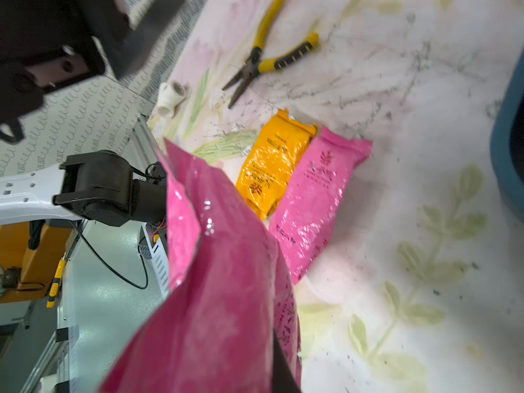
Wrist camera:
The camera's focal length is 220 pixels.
Prompt: Which side of the photo is the white fitting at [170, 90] on, left or right?
Response: left

Prompt: A cursor meant for the white fitting was placed on the pink packet at [304, 217] by mistake. Which direction, as seen in this photo, corrects it: right or left?
Response: left

